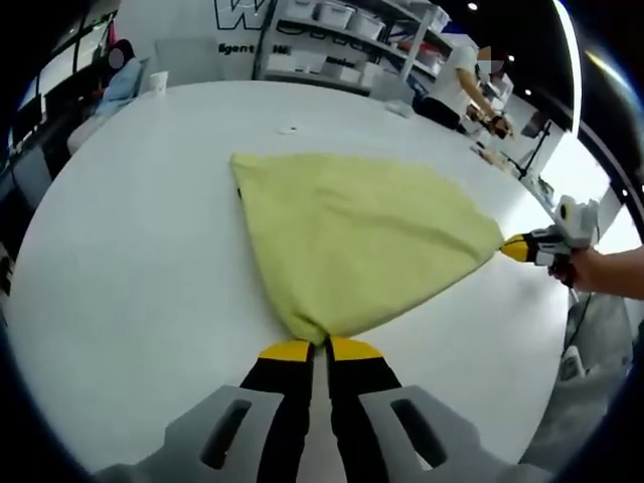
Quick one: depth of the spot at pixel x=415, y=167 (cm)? 34.1 cm or so.
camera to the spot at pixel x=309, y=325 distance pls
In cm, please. Looks like 12.3 cm.
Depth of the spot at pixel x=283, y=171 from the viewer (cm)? Close to 22.3 cm.
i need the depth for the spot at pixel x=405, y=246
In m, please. I'd estimate 0.193 m.
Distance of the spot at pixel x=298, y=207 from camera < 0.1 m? No
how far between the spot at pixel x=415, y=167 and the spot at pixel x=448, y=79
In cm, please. 129.8 cm or so.
